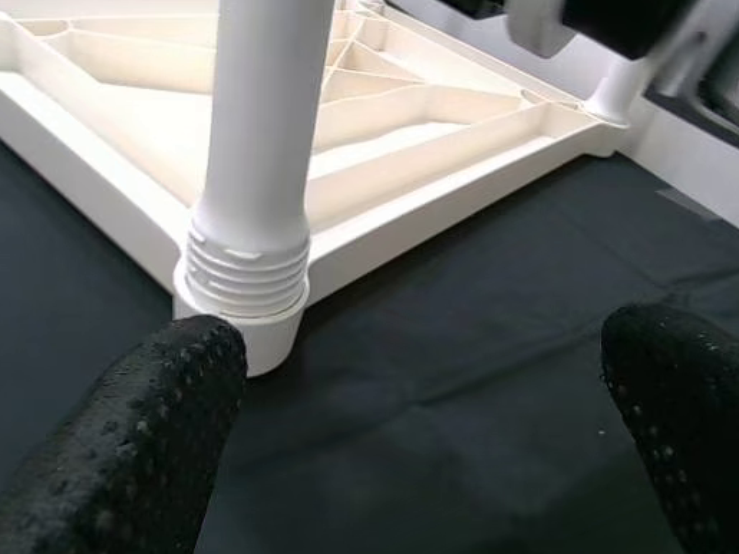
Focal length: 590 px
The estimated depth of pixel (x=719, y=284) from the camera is 39.7 centimetres.
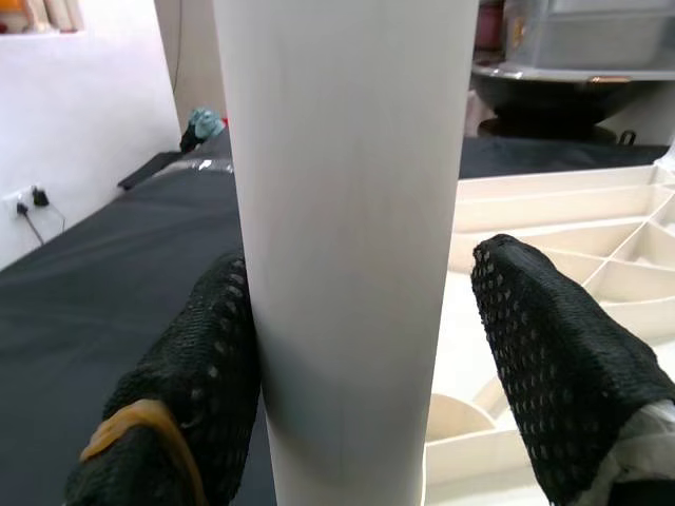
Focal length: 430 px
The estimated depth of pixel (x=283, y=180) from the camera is 6.3 centimetres.
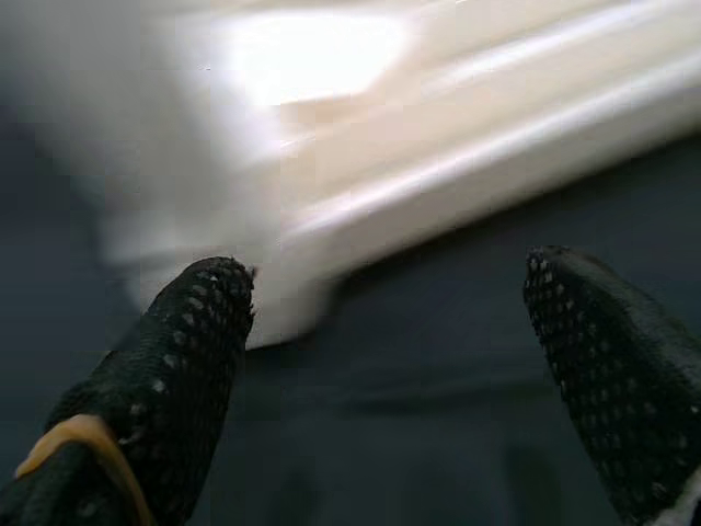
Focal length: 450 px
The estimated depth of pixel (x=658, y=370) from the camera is 6.0 centimetres.
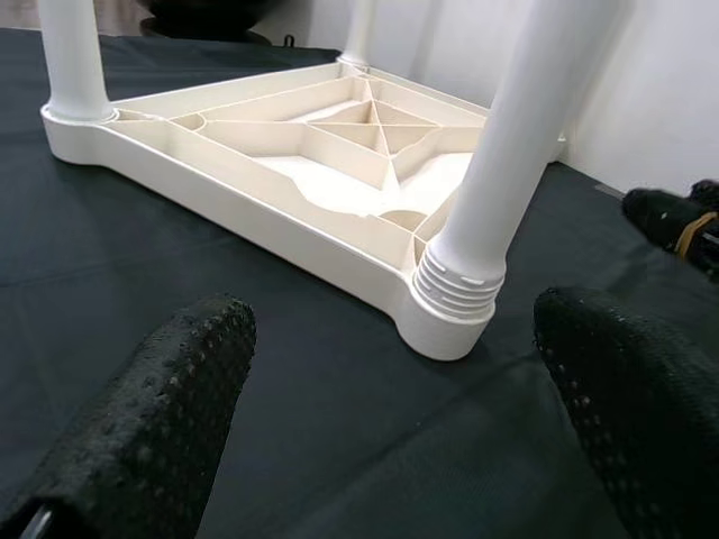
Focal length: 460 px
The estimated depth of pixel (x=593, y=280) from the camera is 36.7 centimetres.
